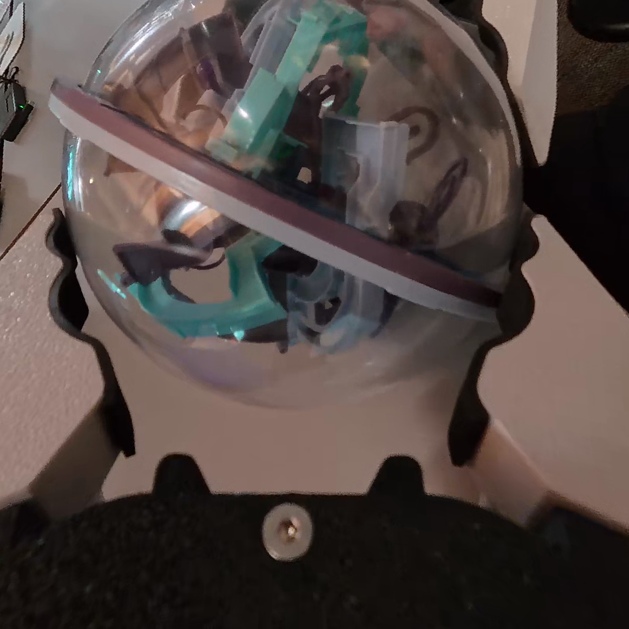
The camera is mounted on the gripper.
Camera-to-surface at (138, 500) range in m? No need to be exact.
~0.06 meters
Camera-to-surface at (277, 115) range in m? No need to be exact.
~0.09 meters
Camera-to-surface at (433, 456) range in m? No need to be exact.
~0.21 meters
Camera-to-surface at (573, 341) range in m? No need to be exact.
~0.09 meters
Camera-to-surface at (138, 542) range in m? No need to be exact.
~0.05 meters
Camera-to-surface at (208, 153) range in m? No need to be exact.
~0.09 meters
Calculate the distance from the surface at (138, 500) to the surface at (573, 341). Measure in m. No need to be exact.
~0.08 meters
